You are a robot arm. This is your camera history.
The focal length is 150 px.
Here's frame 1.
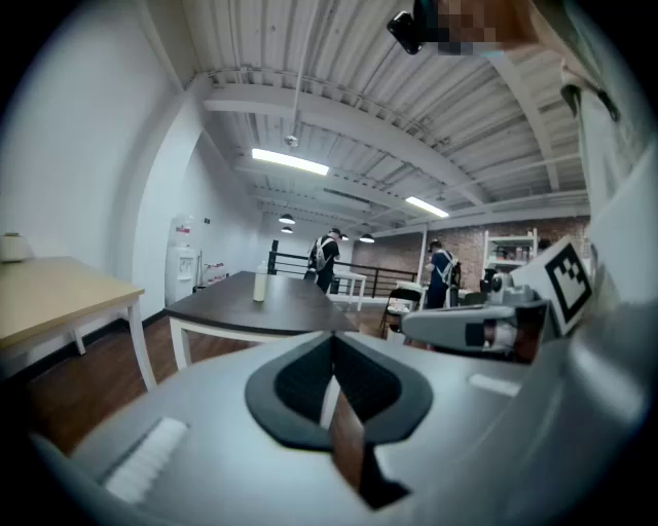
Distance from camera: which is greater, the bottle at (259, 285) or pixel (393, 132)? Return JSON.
{"answer": "pixel (393, 132)"}
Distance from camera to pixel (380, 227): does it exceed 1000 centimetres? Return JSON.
{"answer": false}
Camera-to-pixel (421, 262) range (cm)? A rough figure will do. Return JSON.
{"answer_cm": 397}
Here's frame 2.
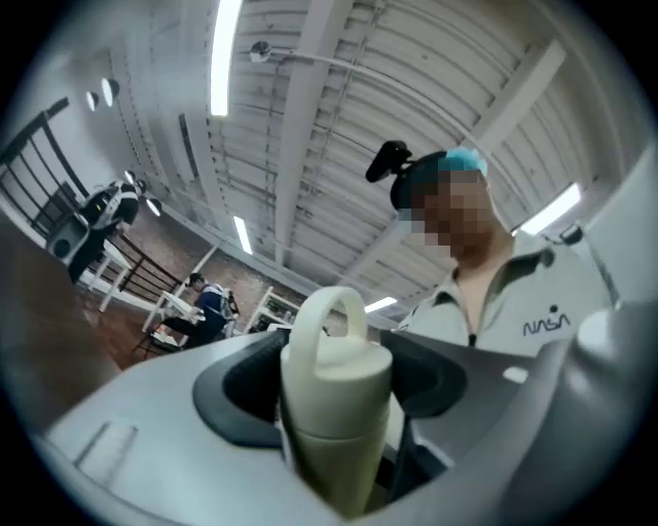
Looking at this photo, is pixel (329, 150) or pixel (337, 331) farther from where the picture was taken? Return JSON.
{"answer": "pixel (337, 331)"}
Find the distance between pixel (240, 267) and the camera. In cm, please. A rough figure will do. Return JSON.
{"answer_cm": 358}
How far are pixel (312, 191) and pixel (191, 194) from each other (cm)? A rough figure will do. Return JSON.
{"answer_cm": 304}
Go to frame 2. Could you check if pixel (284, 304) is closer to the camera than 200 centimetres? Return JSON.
{"answer": false}
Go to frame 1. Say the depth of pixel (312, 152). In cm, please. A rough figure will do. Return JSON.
{"answer_cm": 246}
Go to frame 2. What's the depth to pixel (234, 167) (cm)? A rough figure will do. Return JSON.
{"answer_cm": 208}
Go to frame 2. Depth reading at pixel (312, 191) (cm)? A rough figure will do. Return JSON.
{"answer_cm": 202}
